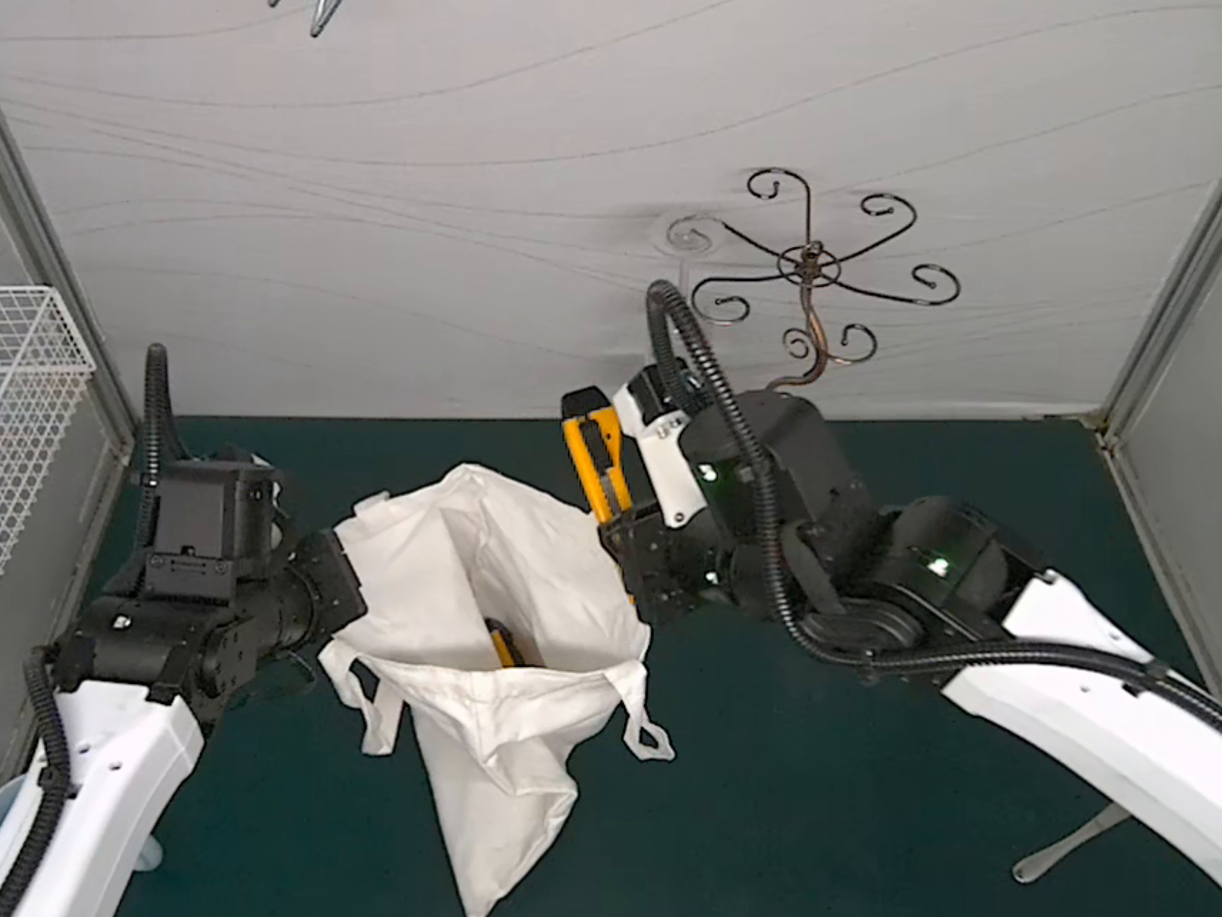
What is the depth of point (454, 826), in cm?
88.9
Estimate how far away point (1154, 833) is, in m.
0.469
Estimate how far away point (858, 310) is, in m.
0.896
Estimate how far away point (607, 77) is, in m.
0.955
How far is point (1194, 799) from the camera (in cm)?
43.4
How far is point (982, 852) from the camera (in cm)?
90.4
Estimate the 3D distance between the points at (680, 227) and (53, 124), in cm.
59.5
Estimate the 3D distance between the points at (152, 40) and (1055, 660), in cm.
88.8
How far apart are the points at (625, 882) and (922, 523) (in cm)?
52.0
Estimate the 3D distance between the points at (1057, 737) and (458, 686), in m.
0.387
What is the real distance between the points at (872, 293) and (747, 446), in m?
0.492
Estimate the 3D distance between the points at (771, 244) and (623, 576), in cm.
44.9
